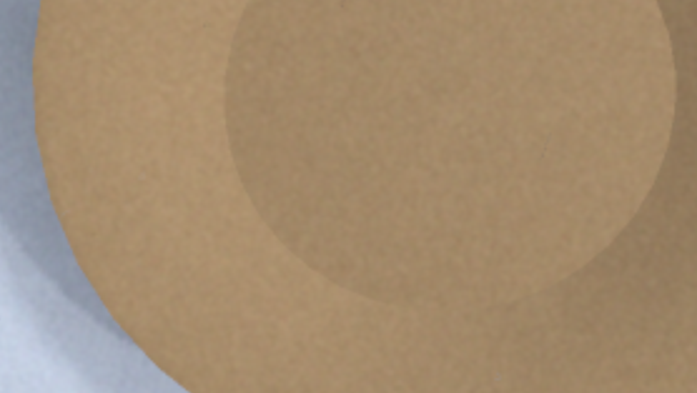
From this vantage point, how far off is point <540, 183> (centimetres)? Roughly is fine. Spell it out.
Twenty-eight centimetres.
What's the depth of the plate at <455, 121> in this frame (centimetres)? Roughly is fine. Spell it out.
Twenty-seven centimetres.
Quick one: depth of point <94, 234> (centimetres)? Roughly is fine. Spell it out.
Twenty-seven centimetres.
